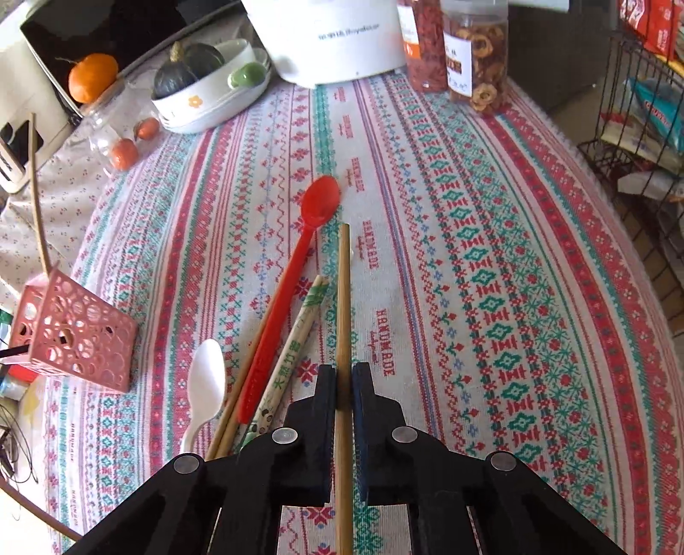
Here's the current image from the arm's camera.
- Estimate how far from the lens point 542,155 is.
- Somewhere near 217 mm.
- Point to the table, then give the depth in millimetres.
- 492,256, 189 mm
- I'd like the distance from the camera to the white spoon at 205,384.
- Looks like 188 mm.
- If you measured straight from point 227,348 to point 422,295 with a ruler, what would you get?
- They're about 136 mm apart.
